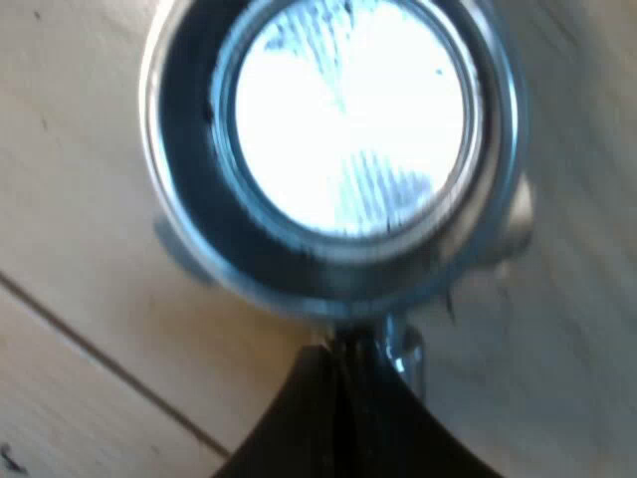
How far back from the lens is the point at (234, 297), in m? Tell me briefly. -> It's roughly 0.146 metres from the lens.
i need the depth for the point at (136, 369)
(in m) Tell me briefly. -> Somewhere near 0.158 metres.
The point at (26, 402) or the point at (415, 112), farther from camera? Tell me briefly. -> My answer is the point at (26, 402).
